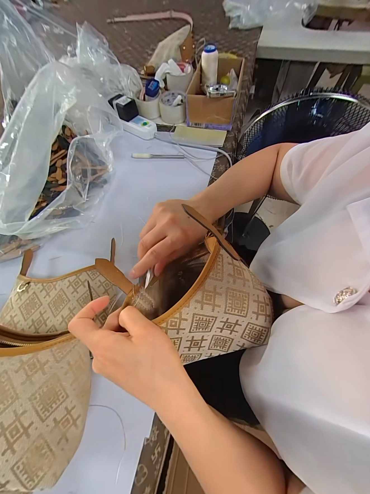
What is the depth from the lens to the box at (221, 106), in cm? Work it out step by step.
Opposite edges: (219, 56), (219, 129)
Actual span parallel to the image plane ≈ 22.7 cm
Span in pixels = 129 - 56 = 73 px
Focal length ≈ 190 px
Distance = focal length × actual span / span in pixels = 190 × 22.7 / 73 = 59.1 cm
